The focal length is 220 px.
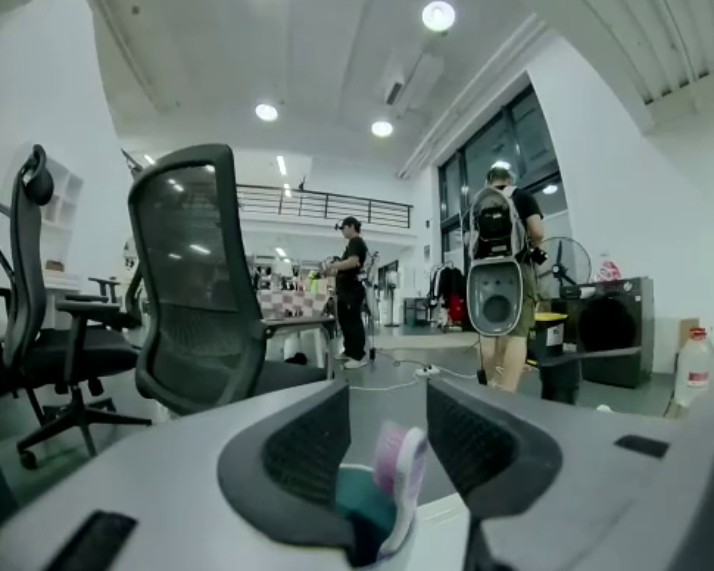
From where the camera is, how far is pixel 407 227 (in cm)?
637.6

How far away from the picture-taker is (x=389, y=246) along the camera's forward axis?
6.418m

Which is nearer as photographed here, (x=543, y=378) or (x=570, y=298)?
(x=543, y=378)

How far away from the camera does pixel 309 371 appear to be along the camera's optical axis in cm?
79.6

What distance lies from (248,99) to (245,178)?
2107 mm

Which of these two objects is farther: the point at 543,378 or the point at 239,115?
the point at 239,115

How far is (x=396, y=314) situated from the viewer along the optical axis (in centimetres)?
603.2

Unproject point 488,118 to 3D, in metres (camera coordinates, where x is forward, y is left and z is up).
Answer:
(3.423, -2.625, 3.522)

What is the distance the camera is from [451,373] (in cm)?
194.3

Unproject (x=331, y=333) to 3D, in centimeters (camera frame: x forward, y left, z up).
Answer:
(75.0, 8.6, -16.1)

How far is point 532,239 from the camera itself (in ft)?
3.559

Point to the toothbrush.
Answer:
(402, 468)

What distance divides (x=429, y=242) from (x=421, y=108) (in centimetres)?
340.9

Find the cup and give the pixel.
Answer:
(354, 498)

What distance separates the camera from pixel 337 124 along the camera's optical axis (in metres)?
5.273

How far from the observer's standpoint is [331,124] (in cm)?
533.9

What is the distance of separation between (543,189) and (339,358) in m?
3.932

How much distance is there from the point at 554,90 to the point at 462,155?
2785mm

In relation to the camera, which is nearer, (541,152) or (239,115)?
(541,152)
